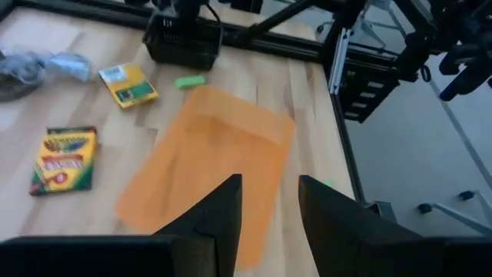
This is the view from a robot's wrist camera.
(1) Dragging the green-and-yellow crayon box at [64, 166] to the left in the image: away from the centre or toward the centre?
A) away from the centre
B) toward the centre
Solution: A) away from the centre
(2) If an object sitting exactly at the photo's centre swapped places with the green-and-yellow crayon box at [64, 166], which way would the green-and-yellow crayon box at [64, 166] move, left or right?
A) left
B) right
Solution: B) right
